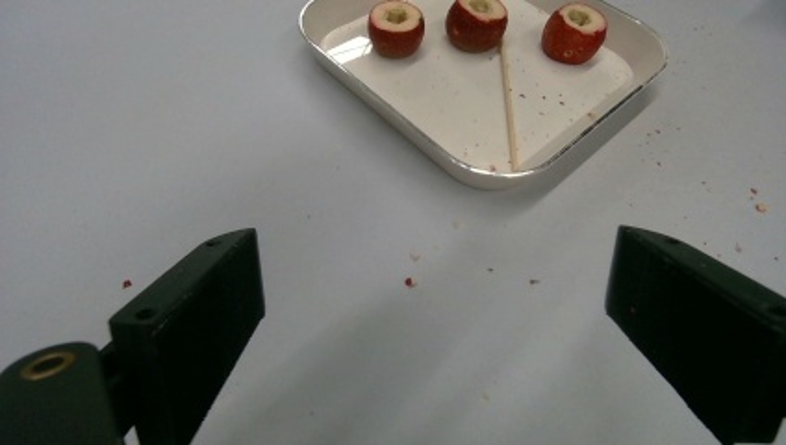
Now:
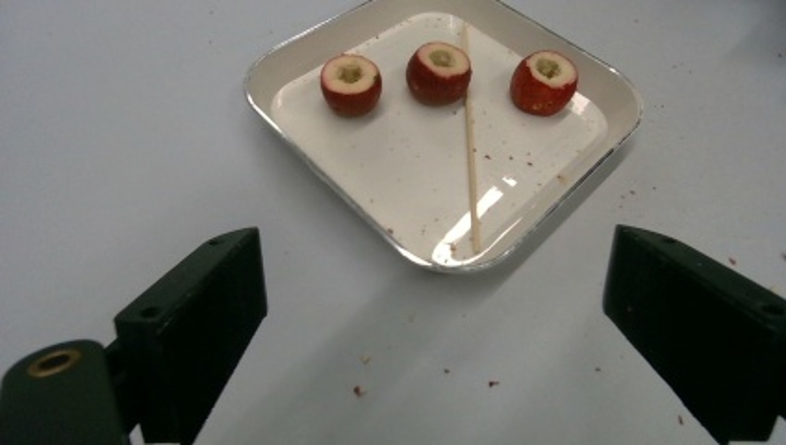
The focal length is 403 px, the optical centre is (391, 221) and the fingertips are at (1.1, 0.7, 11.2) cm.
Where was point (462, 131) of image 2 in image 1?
[498, 74]
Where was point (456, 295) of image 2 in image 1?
[497, 208]
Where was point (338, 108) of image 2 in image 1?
[384, 48]
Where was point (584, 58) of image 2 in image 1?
[613, 13]
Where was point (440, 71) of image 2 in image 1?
[480, 15]
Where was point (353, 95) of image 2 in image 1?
[400, 33]
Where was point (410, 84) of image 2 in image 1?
[450, 30]
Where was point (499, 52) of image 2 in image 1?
[530, 10]
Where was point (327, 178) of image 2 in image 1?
[380, 100]
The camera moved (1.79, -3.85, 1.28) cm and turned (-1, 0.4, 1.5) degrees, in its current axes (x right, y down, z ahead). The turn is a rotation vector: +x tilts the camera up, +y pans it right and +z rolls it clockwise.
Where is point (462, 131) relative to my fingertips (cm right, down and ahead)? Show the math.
Match in image 1: (498, 74)
Lens distortion: small
Corrected for the turn = (498, 74) rotated by (1, -0.4, -1.5) degrees = (492, 64)
Parallax in y = 64 − 131 = -67 px
Pixels from centre = 64 − 221 = -157 px
Depth = (focal length × move down − pixels from centre × move ahead) / parallax = (403 × (-3.85) − (-157) × 1.28) / (-67) = (-1551.55 − (-200.96)) / (-67) = -1350.59 / (-67) = 20.2 cm
Right of the camera = (x − centre x) × depth / focal length = (462 − 391) × 20.2 / 403 = 3.6 cm
Down from the camera = (y − centre y) × depth / focal length = (131 − 221) × 20.2 / 403 = -4.5 cm
Offset = (right, down, depth) − fingertips = (3.6, -4.5, 20.2) − (1.1, 0.7, 11.2) = (2.5, -5.2, 9.0) cm
Would the fingertips close on that exact spot? no
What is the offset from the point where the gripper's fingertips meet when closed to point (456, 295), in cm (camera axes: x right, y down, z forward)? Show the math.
Match in image 1: (497, 208)
Lens distortion: small
Corrected for the turn = (497, 208) rotated by (1, -0.4, -1.5) degrees = (494, 198)
Parallax in y = 198 − 295 = -97 px
Pixels from centre = 198 − 221 = -23 px
Depth = (focal length × move down − pixels from centre × move ahead) / parallax = (403 × (-3.85) − (-23) × 1.28) / (-97) = (-1551.55 − (-29.44)) / (-97) = -1522.11 / (-97) = 15.7 cm
Right of the camera = (x − centre x) × depth / focal length = (456 − 391) × 15.7 / 403 = 2.5 cm
Down from the camera = (y − centre y) × depth / focal length = (295 − 221) × 15.7 / 403 = 2.9 cm
Offset = (right, down, depth) − fingertips = (2.5, 2.9, 15.7) − (1.1, 0.7, 11.2) = (1.4, 2.2, 4.5) cm
Would the fingertips close on that exact spot? no
